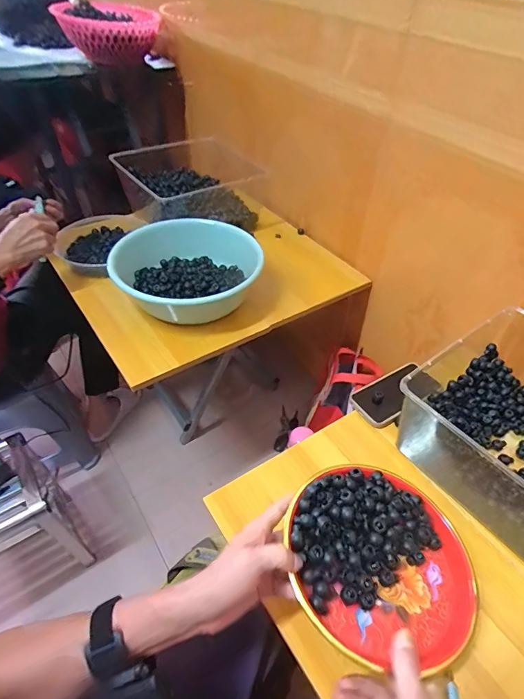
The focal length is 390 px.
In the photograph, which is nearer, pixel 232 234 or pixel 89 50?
pixel 232 234

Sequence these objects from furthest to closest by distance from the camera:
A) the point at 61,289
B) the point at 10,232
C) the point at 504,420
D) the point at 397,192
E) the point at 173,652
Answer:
the point at 61,289
the point at 397,192
the point at 10,232
the point at 504,420
the point at 173,652

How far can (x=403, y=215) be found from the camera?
0.80 m

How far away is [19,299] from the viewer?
2.838ft

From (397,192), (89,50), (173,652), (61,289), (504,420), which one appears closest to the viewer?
(173,652)

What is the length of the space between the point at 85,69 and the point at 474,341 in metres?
1.08

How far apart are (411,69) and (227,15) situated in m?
0.51

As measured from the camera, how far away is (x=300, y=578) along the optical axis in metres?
0.38

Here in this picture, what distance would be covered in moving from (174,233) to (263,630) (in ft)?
2.41

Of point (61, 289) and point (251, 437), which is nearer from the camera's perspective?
point (61, 289)

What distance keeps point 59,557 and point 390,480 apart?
2.567 ft

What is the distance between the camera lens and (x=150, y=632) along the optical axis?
333 millimetres

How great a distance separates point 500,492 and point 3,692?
1.880ft

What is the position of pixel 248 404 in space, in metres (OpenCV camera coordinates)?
(-0.040, 0.179, 1.222)

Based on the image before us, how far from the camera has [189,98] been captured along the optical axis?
133.0cm

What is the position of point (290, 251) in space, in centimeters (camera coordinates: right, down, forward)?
(7.3, -23.3, 98.9)

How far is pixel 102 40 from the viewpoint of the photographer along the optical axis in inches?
37.58

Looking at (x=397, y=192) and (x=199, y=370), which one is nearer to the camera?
(x=397, y=192)

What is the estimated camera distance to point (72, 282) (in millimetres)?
841

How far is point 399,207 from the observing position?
800 millimetres

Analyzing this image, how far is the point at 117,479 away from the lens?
3.300ft

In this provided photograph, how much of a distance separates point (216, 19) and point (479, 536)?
116.6cm

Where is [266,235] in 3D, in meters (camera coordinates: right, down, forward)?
(0.014, -0.281, 1.025)
